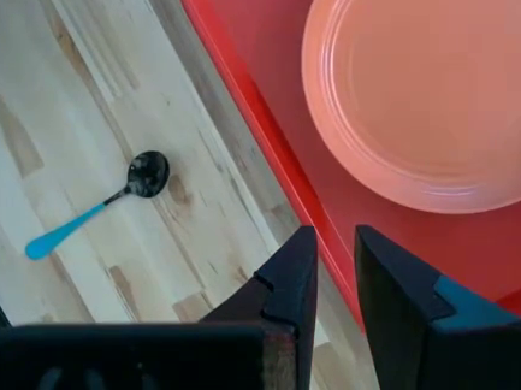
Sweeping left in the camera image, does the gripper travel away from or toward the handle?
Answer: toward
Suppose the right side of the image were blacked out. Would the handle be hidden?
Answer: no
